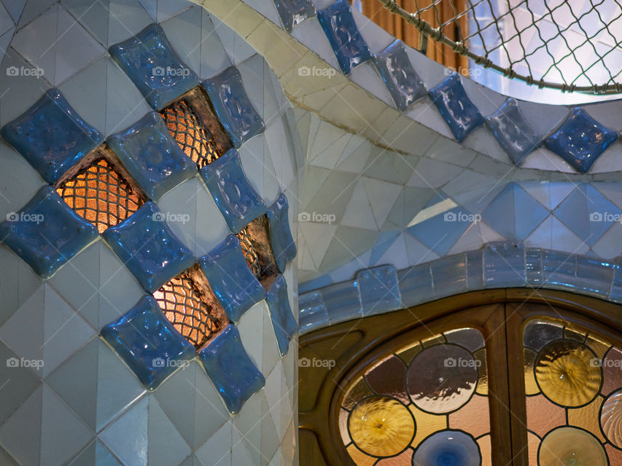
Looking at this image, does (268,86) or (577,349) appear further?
(577,349)

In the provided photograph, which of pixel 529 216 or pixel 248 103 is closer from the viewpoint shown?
pixel 248 103

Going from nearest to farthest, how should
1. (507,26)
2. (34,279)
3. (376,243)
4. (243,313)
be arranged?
1. (34,279)
2. (243,313)
3. (376,243)
4. (507,26)

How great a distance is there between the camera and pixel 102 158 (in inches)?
83.2

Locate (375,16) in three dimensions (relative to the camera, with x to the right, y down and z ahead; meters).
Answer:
(0.31, -1.02, 4.13)

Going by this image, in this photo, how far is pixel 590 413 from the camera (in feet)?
11.5

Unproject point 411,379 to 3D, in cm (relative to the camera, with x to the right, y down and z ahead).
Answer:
(40, 59, 351)

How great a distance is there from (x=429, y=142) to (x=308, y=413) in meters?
1.14

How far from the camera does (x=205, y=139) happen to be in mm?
2349

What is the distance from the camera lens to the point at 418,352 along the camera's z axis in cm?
353

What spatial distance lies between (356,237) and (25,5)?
1.67 meters

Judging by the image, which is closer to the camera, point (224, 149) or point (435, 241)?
point (224, 149)

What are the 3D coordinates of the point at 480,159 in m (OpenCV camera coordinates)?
(0.66, -0.29, 3.43)

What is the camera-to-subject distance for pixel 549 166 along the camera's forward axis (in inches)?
138

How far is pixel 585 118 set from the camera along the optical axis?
11.7 feet

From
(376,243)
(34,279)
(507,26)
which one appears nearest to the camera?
(34,279)

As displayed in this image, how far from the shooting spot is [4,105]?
2038 mm

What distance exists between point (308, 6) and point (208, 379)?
1.19 metres

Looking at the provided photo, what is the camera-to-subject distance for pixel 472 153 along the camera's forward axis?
3.39m

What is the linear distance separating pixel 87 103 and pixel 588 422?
2408mm

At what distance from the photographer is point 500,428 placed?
136 inches

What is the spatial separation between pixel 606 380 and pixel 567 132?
3.32 ft

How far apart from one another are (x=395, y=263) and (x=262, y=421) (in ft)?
4.16
